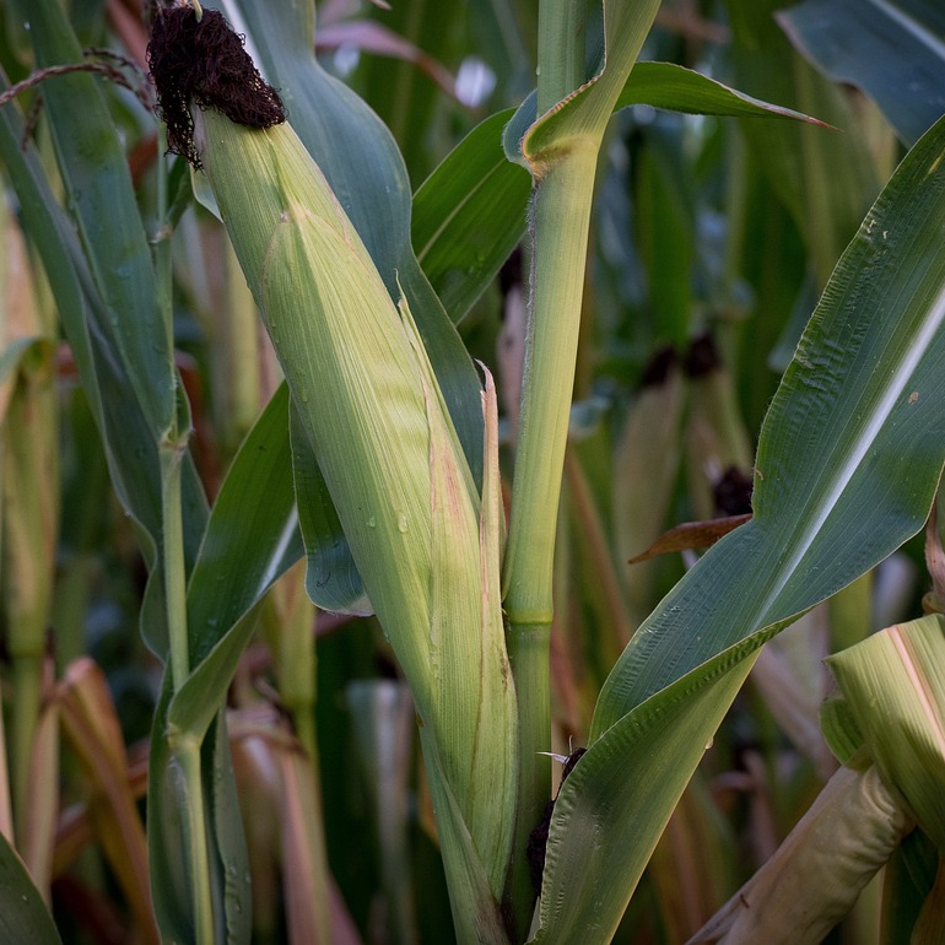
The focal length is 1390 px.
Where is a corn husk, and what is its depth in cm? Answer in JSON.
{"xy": [384, 457], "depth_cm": 42.1}
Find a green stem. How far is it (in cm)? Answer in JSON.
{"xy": [543, 485], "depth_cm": 44.3}
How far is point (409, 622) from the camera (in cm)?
42.0
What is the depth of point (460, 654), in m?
0.419
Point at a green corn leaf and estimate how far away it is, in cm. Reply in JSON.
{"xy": [469, 216], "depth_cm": 52.8}
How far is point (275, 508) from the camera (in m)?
0.537
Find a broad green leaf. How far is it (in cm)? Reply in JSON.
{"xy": [237, 565], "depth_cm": 53.5}
